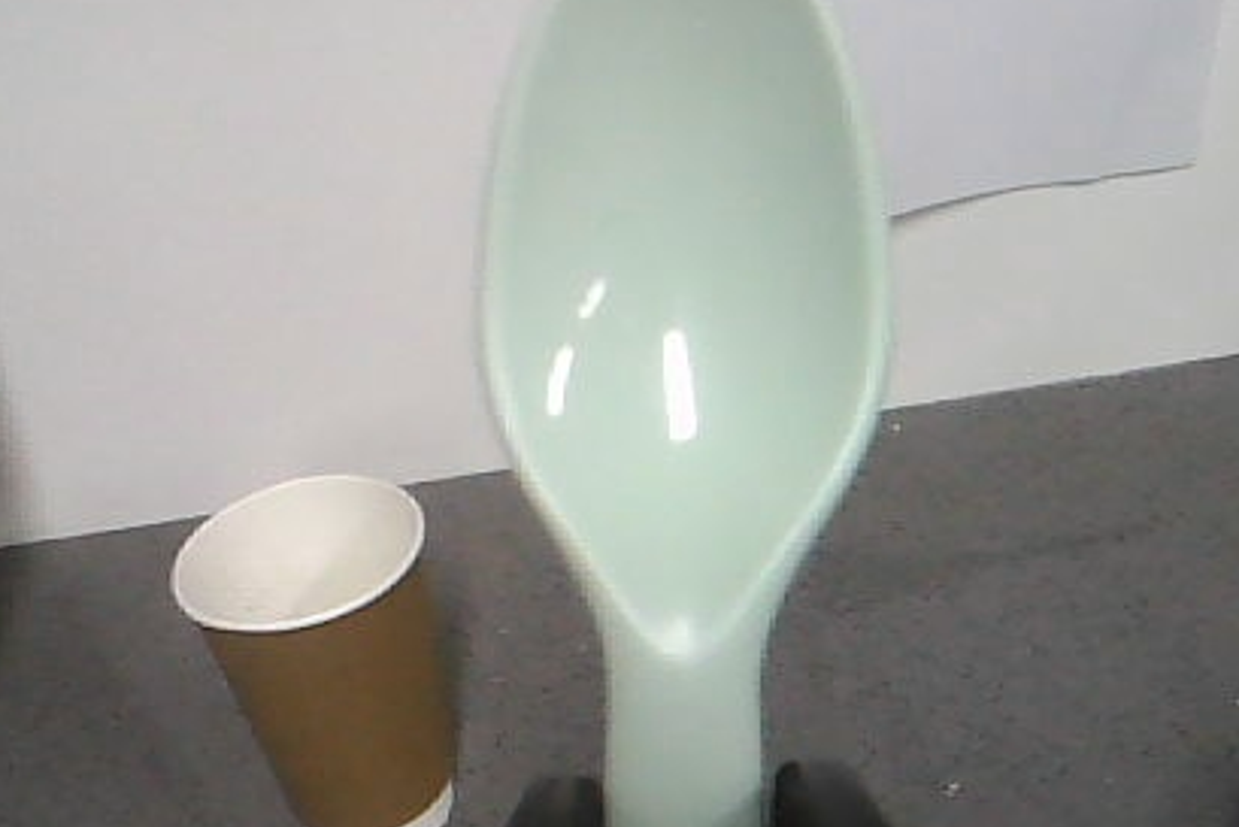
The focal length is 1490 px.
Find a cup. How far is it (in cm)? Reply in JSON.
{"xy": [310, 680], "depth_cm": 50.3}
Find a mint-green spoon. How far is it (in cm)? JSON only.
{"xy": [689, 219], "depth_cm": 13.6}
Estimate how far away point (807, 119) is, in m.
0.141
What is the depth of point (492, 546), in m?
0.736
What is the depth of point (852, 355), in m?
0.130
